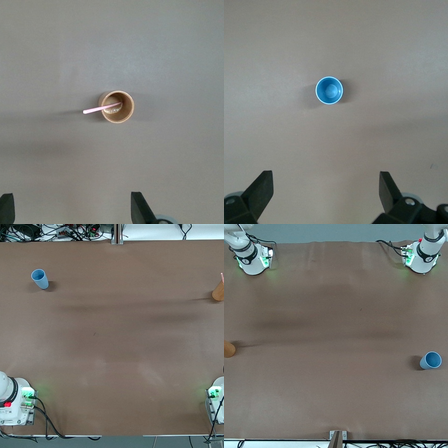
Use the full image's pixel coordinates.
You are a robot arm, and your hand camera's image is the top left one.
Is the chopstick seen at (100, 108) leftward or rightward of the gripper?
right
how far in front of the tool tip is the chopstick seen at (100, 108), along the approach
Report lengths in inches.
15.4
Based on the hand-eye camera, up or down to aim at the chopstick seen at (100, 108)?
up
